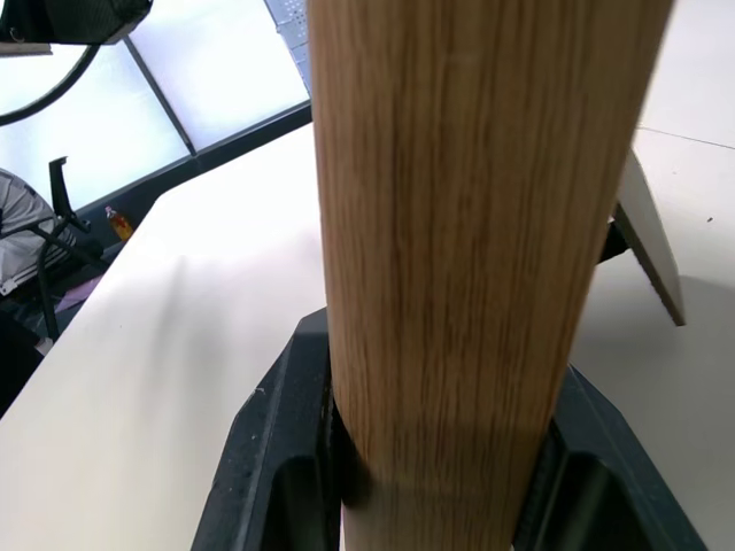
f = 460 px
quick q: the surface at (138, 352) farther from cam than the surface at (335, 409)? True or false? true
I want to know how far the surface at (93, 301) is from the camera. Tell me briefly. Relative to the camera, the surface at (93, 301) sits at a depth of 44.1 cm.
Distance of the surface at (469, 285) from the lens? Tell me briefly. The camera sees the surface at (469, 285) at a depth of 5.1 cm.
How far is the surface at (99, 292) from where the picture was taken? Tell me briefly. Relative to the camera, the surface at (99, 292) sits at a depth of 45.7 cm.
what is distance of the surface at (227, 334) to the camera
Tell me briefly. From where the picture was taken, the surface at (227, 334) is about 27.8 cm away.
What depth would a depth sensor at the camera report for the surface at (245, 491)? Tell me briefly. The distance between the lens and the surface at (245, 491) is 5.4 cm.
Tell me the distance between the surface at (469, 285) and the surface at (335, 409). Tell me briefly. The Euclidean distance from the surface at (469, 285) to the surface at (335, 409) measures 2.7 cm.
